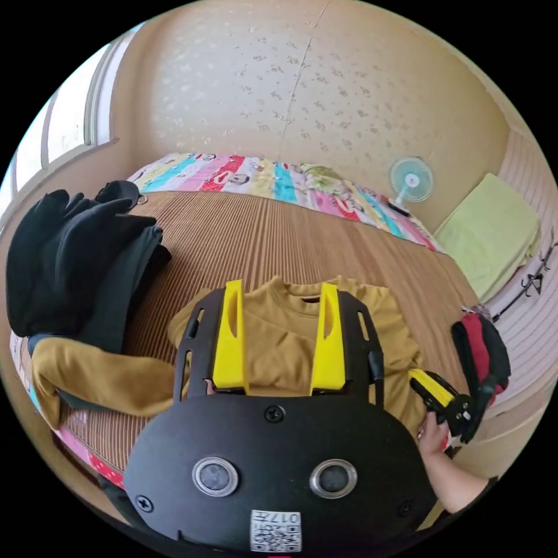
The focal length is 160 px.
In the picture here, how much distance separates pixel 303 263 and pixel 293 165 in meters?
1.231

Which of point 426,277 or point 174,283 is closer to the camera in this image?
point 174,283

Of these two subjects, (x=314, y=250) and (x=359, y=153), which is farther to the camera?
(x=359, y=153)

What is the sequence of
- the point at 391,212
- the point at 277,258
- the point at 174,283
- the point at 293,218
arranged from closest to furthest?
the point at 174,283, the point at 277,258, the point at 293,218, the point at 391,212

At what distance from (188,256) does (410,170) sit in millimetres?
1619

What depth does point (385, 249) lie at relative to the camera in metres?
0.647

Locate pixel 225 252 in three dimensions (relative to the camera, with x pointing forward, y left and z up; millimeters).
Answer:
(428, 145, 73)

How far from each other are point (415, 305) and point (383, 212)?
0.875 m

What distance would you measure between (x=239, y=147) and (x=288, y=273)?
1.403 m

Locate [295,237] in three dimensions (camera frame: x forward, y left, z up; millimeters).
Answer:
(541, -54, 139)

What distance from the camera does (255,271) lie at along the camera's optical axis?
404mm

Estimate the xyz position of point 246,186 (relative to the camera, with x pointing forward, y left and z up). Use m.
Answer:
(0.756, 0.164, 0.468)

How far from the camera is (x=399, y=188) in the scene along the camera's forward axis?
1.084 meters

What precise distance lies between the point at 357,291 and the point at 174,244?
0.528 meters

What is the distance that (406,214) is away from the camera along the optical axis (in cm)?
114.9

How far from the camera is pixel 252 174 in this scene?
0.911 meters

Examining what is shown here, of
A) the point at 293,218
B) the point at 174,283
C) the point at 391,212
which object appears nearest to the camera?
the point at 174,283

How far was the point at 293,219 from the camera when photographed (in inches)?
24.46

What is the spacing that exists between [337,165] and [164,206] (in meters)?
1.419

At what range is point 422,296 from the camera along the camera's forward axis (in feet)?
1.600

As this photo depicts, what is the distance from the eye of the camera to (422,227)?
1095mm

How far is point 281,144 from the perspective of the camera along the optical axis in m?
1.146
